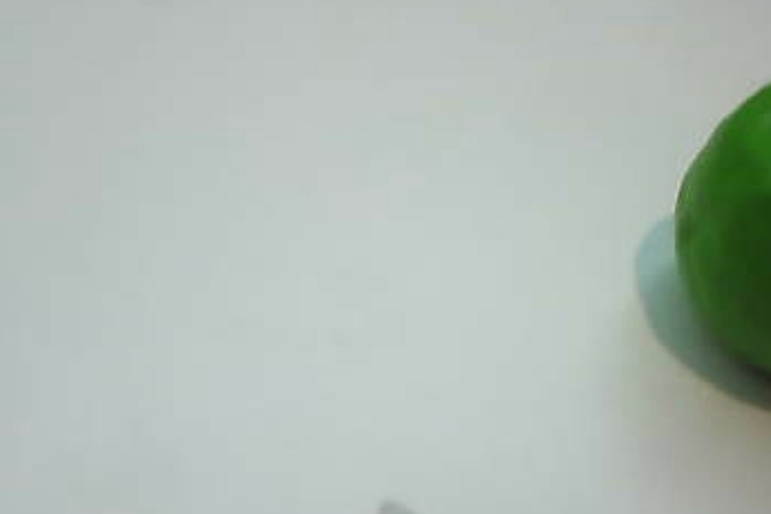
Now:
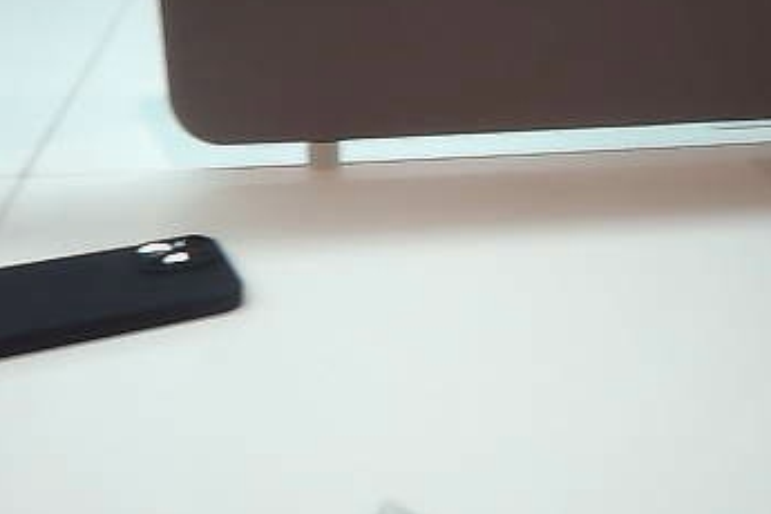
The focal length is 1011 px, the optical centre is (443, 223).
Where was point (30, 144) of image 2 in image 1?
out of view
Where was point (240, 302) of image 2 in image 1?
out of view
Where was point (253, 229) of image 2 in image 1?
out of view
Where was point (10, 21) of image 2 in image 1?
out of view
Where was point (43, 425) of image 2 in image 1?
out of view
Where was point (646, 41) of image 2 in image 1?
out of view
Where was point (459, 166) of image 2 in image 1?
out of view
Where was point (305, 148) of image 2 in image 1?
out of view
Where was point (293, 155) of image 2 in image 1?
out of view
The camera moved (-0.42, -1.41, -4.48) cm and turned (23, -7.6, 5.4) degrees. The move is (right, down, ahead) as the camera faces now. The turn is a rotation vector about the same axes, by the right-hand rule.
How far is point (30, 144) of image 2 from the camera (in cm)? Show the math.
Same point in image 1: out of view, so can't triangulate
Estimated depth: about 74.8 cm
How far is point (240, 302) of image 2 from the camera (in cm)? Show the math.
Same point in image 1: out of view, so can't triangulate
Estimated depth: about 52.2 cm
